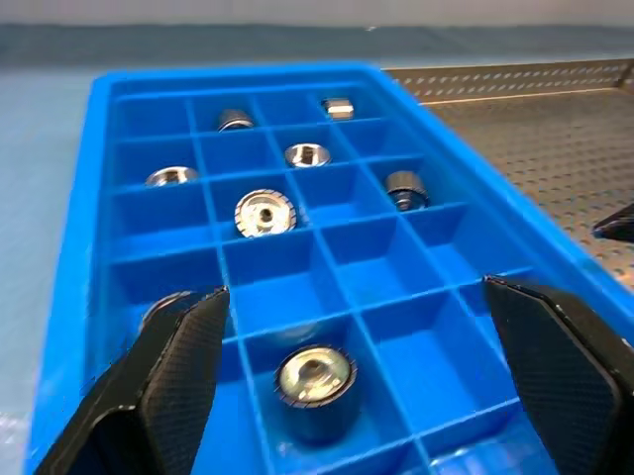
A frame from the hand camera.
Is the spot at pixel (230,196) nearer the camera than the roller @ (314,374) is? no
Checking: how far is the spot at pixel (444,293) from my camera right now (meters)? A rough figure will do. 0.19 meters.
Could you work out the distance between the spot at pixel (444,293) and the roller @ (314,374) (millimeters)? Best guess: 74 millimeters.
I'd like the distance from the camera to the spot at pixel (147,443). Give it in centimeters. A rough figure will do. Somewhere near 6 centimeters.
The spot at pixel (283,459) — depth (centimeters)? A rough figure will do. Approximately 16 centimeters.
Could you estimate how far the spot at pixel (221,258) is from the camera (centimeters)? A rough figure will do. Depth: 20 centimeters.
